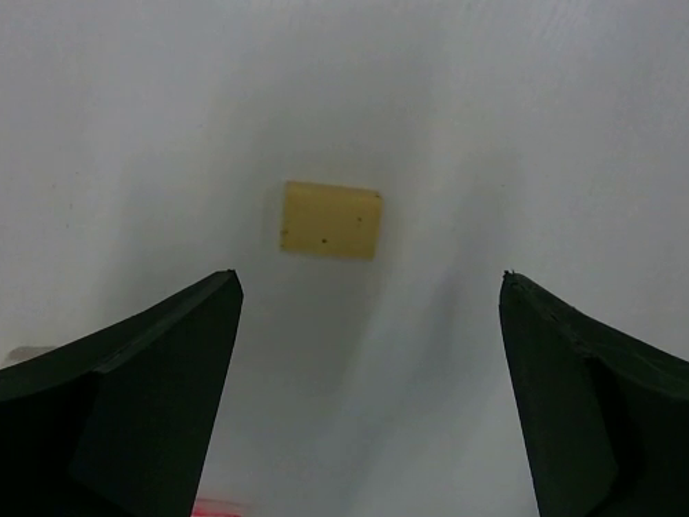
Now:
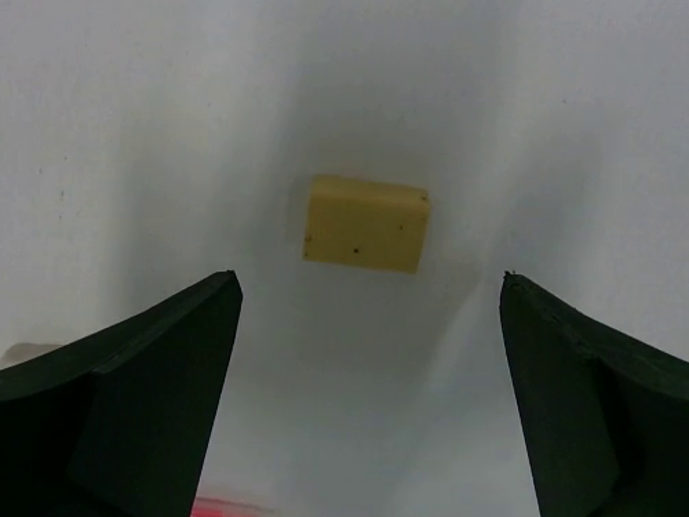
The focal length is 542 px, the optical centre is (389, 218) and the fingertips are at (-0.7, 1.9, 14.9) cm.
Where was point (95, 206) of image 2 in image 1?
[100, 214]
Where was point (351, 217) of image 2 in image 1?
[319, 212]
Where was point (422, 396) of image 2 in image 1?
[383, 381]
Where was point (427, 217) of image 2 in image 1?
[381, 211]
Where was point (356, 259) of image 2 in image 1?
[324, 248]
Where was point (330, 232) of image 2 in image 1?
[302, 225]
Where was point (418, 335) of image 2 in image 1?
[377, 320]
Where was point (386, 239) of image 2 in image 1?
[348, 230]
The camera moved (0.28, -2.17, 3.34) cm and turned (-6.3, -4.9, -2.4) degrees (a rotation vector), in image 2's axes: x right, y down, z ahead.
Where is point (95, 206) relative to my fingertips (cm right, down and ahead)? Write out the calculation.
In image 1: (100, 214)
Lens distortion: small
Corrected for the turn = (100, 214) rotated by (6.3, 4.9, 2.4) degrees = (157, 145)
Shift in x = 157 − 95 = 62 px
Pixels from centre = 157 − 389 = -232 px
Depth = (focal length × move right − pixels from centre × move ahead) ÷ shift = (542 × 0.28 − (-232) × 3.34) ÷ 62 = (151.76 − (-774.88)) ÷ 62 = 926.64 ÷ 62 = 14.9 cm
Right of the camera = (x − centre x) × depth ÷ focal length = (95 − 389) × 14.9 ÷ 542 = -8.1 cm
Down from the camera = (y − centre y) × depth ÷ focal length = (206 − 218) × 14.9 ÷ 542 = -0.3 cm
From the fingertips = (right, down, depth) − fingertips = (-8.1, -0.3, 14.9) − (-0.7, 1.9, 14.9) = (-7.4, -2.2, 0.0) cm
Between the fingers? no
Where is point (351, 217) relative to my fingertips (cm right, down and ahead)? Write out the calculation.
In image 1: (319, 212)
Lens distortion: small
Corrected for the turn = (319, 212) rotated by (6.3, 4.9, 2.4) degrees = (367, 150)
Shift in y = 150 − 217 = -67 px
Pixels from centre = 150 − 218 = -68 px
Depth = (focal length × move down − pixels from centre × move ahead) ÷ shift = (542 × (-2.17) − (-68) × 3.34) ÷ (-67) = (-1176.14 − (-227.12)) ÷ (-67) = -949.02 ÷ (-67) = 14.2 cm
Right of the camera = (x − centre x) × depth ÷ focal length = (351 − 389) × 14.2 ÷ 542 = -1.0 cm
Down from the camera = (y − centre y) × depth ÷ focal length = (217 − 218) × 14.2 ÷ 542 = 0.0 cm
From the fingertips = (right, down, depth) − fingertips = (-1.0, 0.0, 14.2) − (-0.7, 1.9, 14.9) = (-0.3, -1.9, -0.7) cm
Between the fingers? maybe
